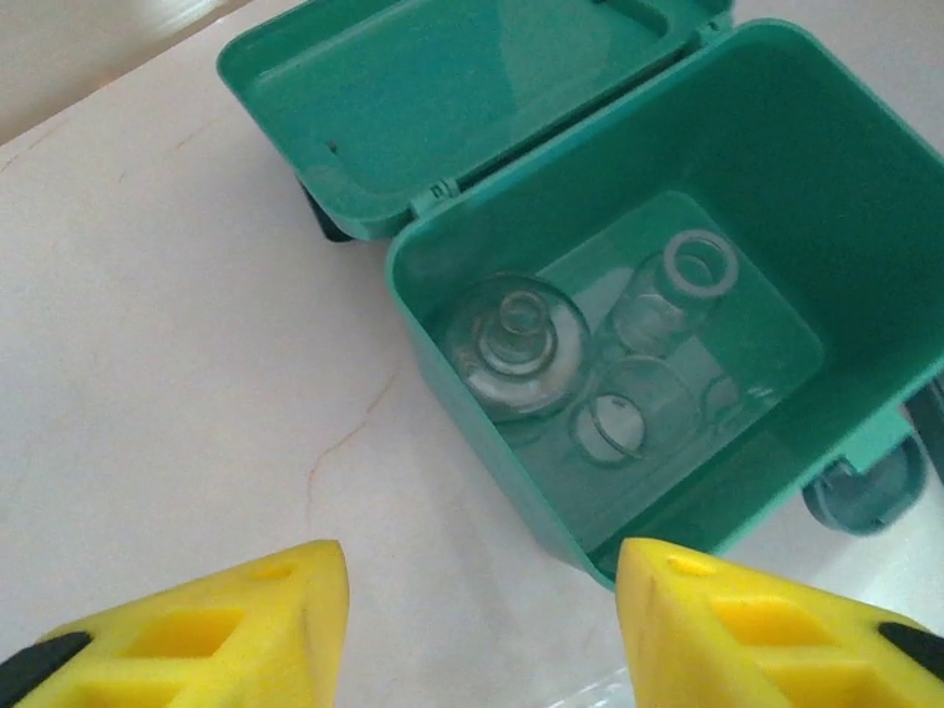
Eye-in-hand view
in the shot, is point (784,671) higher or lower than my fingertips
lower

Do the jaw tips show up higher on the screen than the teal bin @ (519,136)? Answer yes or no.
no

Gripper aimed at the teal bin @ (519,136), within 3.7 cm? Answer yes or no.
no

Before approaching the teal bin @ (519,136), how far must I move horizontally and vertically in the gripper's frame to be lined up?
1.6 cm to the right / 4.9 cm up

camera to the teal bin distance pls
23.9 cm

